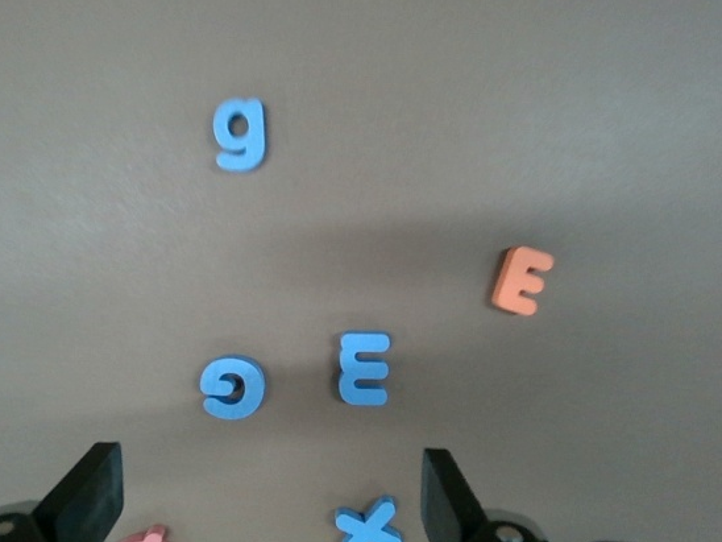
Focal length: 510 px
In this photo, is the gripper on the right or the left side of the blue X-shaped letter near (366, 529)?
Left.
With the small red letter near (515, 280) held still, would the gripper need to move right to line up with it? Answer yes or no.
Yes.
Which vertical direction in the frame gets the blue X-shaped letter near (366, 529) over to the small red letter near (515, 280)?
Up.
